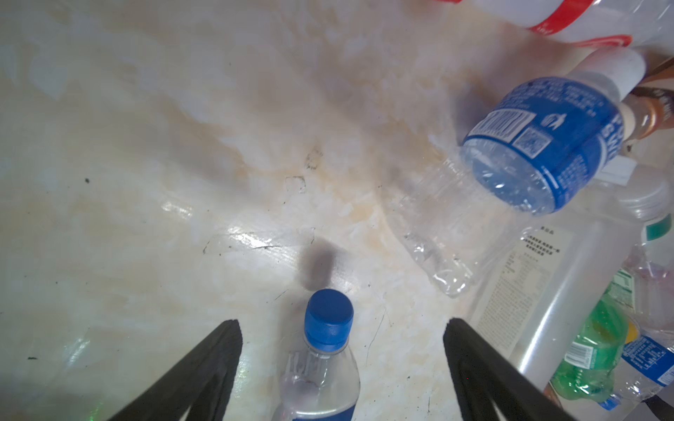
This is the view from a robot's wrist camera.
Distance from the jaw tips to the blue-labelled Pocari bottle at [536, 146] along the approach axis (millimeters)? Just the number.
53
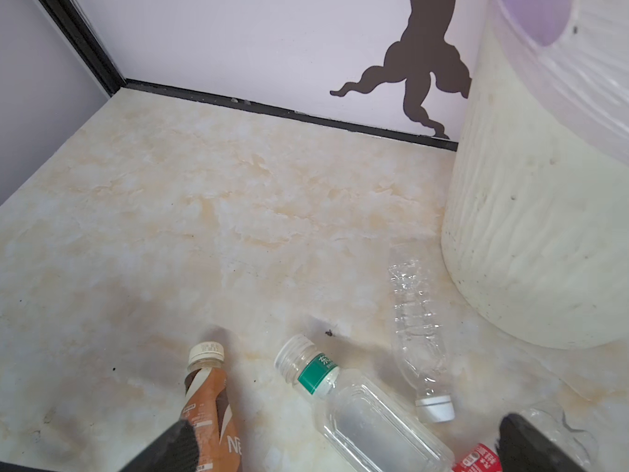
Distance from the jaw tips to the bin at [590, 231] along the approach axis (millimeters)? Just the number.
94
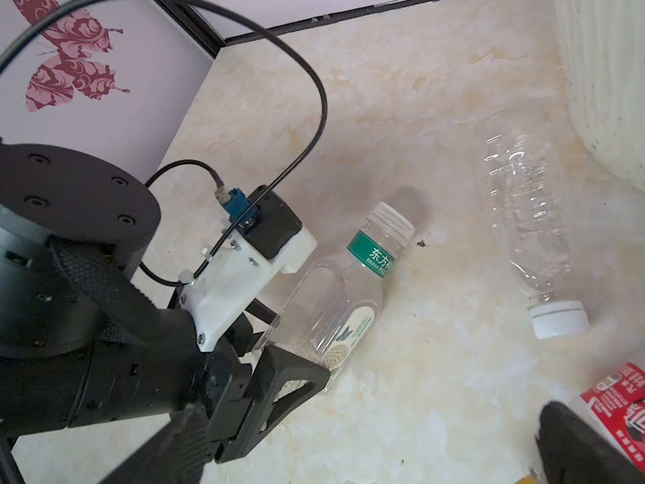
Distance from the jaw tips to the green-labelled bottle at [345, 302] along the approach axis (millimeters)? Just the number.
152
